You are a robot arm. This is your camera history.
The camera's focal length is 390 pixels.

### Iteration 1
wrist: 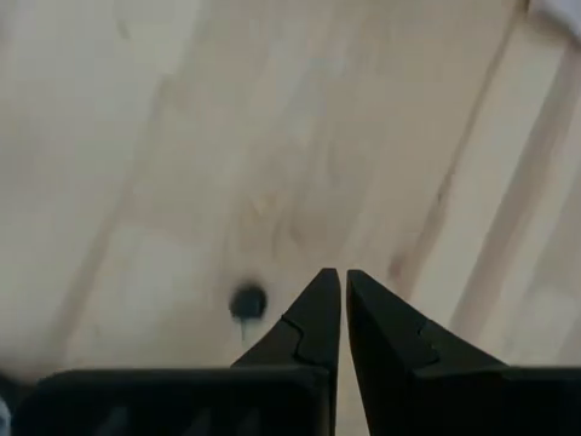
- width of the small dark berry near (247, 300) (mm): 26
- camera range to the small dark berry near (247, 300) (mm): 254

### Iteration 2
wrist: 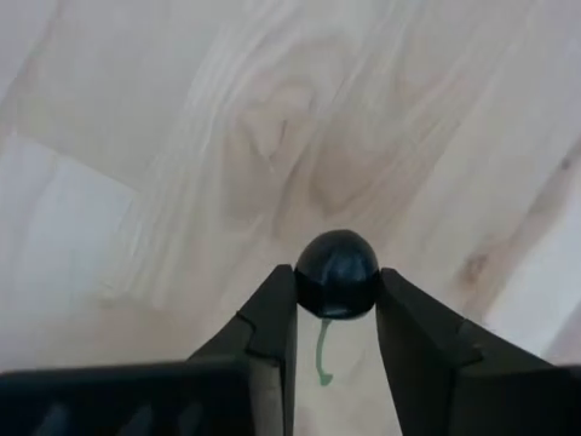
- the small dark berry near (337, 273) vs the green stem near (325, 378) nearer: small dark berry
